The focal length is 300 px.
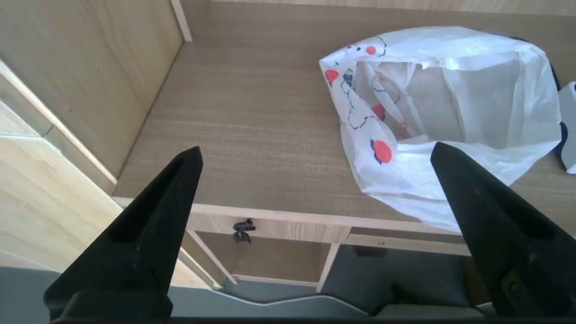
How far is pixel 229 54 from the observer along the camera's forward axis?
1.757ft

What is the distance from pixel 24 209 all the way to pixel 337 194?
48.3 cm

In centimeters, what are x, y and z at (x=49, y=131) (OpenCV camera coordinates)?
(-23.7, -3.8, 29.9)

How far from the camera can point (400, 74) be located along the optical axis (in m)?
0.482

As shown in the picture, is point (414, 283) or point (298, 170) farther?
point (414, 283)

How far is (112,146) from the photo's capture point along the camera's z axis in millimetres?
385

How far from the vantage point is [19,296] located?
1.005 meters

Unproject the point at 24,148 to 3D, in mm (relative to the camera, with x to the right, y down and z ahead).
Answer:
(-275, -22, 314)

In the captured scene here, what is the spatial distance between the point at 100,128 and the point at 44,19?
122 mm

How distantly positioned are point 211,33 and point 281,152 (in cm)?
31.7

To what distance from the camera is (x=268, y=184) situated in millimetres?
388

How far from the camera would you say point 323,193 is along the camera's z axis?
379mm

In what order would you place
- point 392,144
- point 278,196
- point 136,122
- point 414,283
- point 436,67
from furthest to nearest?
point 414,283
point 436,67
point 136,122
point 278,196
point 392,144

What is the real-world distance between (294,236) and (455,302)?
0.780m

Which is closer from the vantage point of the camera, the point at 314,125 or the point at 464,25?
the point at 314,125

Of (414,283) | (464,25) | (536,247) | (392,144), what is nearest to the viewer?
(536,247)

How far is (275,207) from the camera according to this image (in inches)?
14.55

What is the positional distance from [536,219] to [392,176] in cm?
24.9

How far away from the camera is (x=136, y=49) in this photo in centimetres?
41.5

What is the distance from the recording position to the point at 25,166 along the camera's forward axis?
1.142 feet

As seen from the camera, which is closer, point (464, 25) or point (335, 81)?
point (335, 81)

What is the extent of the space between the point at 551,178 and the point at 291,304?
790 mm

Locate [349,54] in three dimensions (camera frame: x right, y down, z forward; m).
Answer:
(0.090, -0.163, 0.421)
